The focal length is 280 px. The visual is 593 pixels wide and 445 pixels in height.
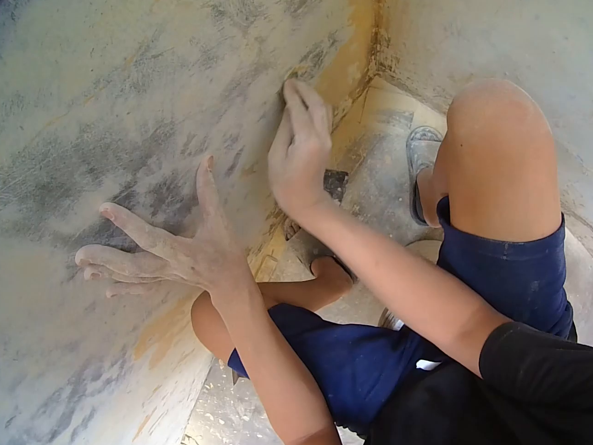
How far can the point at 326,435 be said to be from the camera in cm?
30.6

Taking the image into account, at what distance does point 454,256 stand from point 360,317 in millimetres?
629

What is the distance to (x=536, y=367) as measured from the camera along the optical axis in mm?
153

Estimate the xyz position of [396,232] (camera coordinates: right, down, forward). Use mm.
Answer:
(286, 28, 779)

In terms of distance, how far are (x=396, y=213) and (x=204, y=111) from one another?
665mm

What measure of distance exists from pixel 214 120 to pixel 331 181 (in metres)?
0.559

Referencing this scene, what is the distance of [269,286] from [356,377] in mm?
242

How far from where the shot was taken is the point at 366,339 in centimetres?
40.3

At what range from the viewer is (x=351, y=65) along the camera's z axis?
0.479 m

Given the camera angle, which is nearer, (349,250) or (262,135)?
(349,250)

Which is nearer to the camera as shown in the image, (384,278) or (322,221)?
(384,278)

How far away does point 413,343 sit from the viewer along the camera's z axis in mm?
379

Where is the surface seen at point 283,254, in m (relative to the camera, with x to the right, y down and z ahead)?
(-0.042, 0.098, 0.875)

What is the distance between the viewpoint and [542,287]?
8.34 inches

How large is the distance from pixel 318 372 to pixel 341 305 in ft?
1.648

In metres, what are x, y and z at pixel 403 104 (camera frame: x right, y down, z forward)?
(0.282, -0.333, 0.697)

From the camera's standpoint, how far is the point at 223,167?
0.324 metres

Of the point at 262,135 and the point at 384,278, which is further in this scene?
the point at 262,135

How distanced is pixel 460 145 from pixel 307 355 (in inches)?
13.25

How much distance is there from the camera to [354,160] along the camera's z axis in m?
0.763

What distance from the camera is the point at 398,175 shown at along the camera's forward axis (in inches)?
29.37
